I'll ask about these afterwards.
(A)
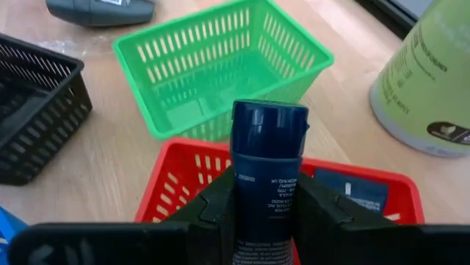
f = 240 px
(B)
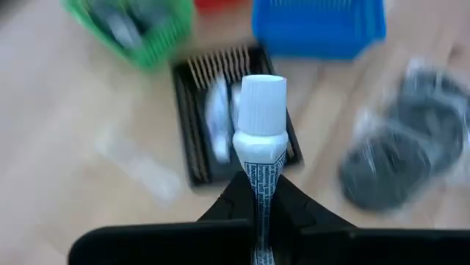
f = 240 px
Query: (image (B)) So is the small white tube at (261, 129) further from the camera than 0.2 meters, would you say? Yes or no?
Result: no
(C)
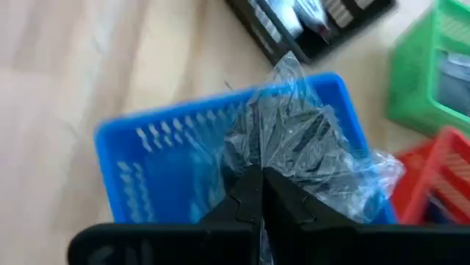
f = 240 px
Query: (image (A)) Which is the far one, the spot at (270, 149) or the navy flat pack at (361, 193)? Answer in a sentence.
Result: The navy flat pack at (361, 193), it's more distant.
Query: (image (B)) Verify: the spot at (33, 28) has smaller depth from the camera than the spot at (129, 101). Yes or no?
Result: no
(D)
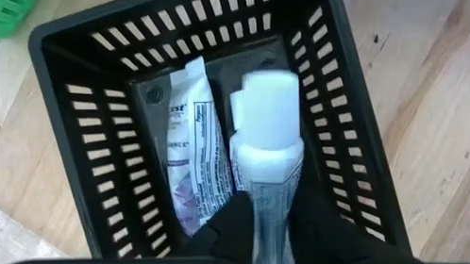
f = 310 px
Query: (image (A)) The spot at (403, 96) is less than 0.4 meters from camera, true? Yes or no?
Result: yes
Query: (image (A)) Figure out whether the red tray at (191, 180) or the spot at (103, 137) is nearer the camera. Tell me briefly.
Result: The red tray at (191, 180), by the look of it.
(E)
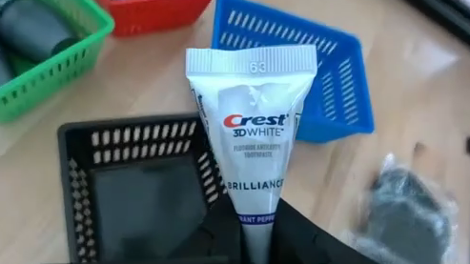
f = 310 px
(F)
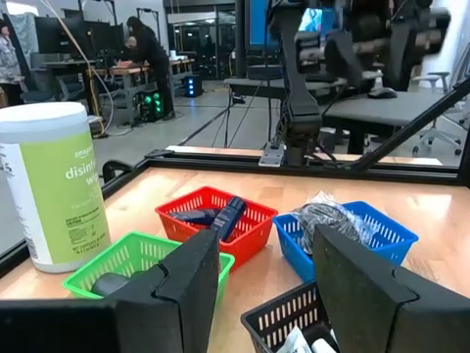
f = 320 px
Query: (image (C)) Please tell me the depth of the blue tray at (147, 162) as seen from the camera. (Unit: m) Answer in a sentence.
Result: It's about 0.15 meters away.
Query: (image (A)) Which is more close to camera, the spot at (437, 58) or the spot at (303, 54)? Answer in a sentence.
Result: It's the spot at (437, 58).
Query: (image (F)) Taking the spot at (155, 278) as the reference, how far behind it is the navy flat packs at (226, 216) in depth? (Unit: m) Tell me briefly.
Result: 0.41 meters.
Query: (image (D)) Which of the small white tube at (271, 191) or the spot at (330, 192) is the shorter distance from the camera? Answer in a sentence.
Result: The nearer one is the small white tube at (271, 191).
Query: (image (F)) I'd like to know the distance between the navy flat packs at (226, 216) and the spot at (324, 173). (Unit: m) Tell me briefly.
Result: roughly 0.39 meters
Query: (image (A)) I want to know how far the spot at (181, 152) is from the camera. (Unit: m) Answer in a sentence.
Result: It's roughly 0.15 meters from the lens.
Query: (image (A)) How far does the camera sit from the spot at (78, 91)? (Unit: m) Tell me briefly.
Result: About 0.19 meters.
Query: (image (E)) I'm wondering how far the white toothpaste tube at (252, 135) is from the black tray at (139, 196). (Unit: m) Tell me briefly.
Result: Estimated: 0.19 meters.
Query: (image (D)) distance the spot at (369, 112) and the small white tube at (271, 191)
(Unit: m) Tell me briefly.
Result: Straight line: 0.05 meters.
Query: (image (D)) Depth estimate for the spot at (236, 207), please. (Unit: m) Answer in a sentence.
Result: I'd say 0.08 meters.
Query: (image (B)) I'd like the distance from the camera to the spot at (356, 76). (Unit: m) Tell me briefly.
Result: Somewhere near 0.32 meters.
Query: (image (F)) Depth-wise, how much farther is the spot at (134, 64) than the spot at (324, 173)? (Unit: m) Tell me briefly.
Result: Around 3.30 meters, I think.
